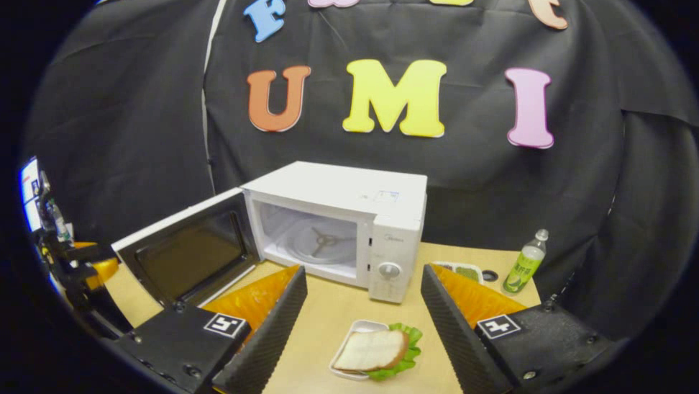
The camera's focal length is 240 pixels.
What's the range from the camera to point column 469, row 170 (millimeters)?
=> Depth: 682 mm.
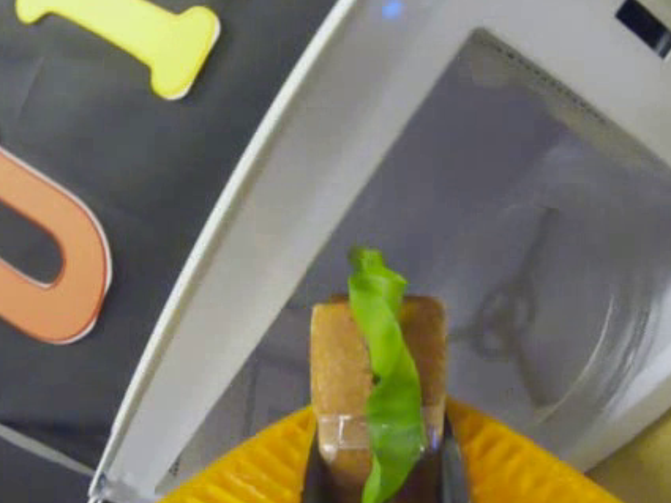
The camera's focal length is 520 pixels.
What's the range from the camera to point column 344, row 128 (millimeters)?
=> Depth: 119 mm.
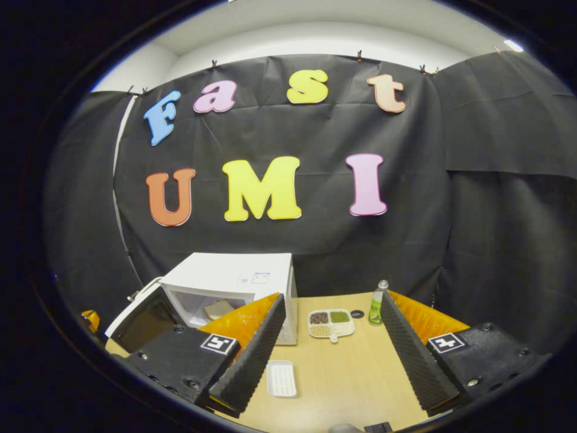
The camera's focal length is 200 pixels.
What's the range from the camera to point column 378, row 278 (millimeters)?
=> Depth: 807 mm.
